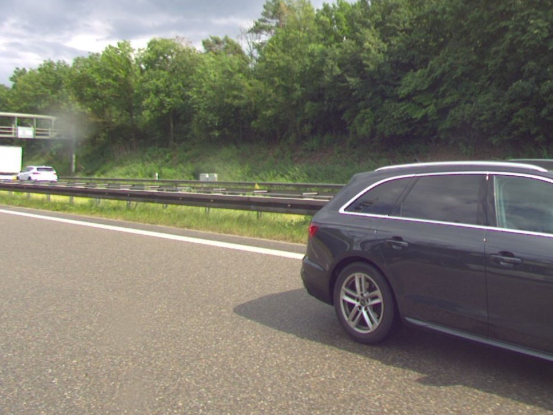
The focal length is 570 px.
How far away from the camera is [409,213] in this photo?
17.2ft

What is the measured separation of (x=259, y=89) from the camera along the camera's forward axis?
5697 cm

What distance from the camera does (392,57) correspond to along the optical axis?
156 feet

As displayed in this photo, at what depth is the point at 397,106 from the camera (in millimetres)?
41846

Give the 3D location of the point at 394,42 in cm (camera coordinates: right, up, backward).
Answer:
(967, 1322, -4541)

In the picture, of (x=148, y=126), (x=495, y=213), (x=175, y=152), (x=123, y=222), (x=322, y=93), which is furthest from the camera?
(x=148, y=126)

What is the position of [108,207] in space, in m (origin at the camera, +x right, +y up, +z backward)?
(-4.75, 0.04, -17.61)

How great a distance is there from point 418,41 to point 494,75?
8926 mm

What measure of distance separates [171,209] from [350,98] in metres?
34.9

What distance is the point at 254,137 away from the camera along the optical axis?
204 feet

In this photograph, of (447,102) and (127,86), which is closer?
(447,102)

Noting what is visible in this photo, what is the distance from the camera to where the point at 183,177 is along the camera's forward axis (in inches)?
2375

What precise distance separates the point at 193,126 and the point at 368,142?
29.1 m

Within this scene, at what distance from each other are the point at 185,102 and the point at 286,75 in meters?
22.1

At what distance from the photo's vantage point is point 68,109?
80091 mm

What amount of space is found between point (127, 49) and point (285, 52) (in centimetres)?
2793

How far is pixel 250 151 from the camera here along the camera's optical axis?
6092 centimetres

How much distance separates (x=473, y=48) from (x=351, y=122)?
40.6 feet

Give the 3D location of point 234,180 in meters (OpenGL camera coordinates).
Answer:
(-3.74, 2.46, -53.68)

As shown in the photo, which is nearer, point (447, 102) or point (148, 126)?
point (447, 102)

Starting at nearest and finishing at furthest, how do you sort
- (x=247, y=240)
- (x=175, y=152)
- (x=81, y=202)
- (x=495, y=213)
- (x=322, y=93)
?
(x=495, y=213), (x=247, y=240), (x=81, y=202), (x=322, y=93), (x=175, y=152)

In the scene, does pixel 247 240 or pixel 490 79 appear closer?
pixel 247 240

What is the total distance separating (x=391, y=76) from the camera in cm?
4510
